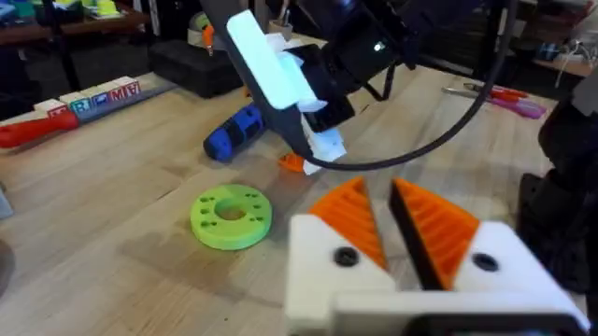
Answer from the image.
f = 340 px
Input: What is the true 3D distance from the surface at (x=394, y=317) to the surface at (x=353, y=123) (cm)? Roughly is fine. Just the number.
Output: 54
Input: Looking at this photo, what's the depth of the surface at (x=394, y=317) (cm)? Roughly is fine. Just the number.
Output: 9
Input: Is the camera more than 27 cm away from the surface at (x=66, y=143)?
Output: Yes.
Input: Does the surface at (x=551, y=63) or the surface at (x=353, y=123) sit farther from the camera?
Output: surface at (x=551, y=63)
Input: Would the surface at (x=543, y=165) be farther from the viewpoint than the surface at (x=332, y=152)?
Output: Yes.
